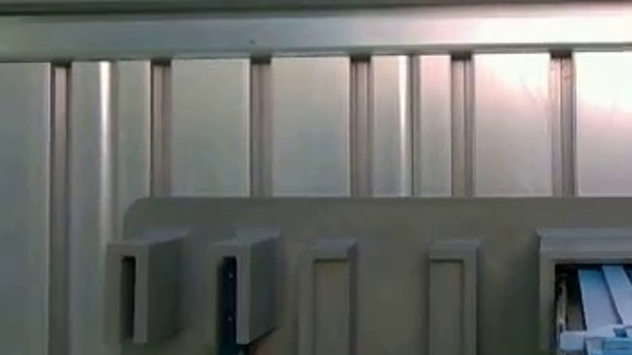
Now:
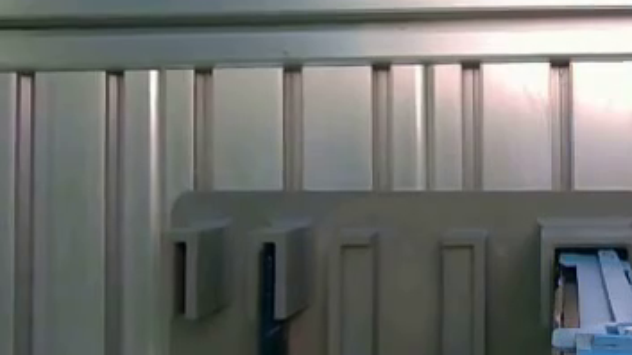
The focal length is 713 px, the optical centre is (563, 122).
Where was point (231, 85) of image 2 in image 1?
[192, 79]
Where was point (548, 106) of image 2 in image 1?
[548, 103]
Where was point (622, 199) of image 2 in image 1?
[630, 207]
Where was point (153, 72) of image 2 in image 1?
[104, 64]
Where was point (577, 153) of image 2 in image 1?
[580, 155]
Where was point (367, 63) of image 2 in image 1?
[345, 54]
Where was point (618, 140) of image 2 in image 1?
[626, 141]
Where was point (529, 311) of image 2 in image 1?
[526, 333]
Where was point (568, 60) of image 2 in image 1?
[570, 50]
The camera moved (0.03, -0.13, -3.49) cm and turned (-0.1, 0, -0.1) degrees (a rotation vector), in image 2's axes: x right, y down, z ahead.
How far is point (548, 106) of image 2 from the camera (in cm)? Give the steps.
Same point in image 1: (548, 103)
Lens distortion: small
Corrected for the turn = (548, 103) rotated by (0.1, 0, 0.1) degrees = (548, 102)
Shift in y = 102 - 106 = -4 px, too small to triangulate
Depth by eye ≈ 31.7 cm
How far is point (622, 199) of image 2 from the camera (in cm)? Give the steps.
Same point in image 1: (630, 207)
Lens distortion: small
Corrected for the turn = (630, 207) rotated by (0.1, 0, 0.1) degrees = (630, 206)
Shift in x = 630 - 622 = 8 px, too small to triangulate
Depth by eye ≈ 31.0 cm
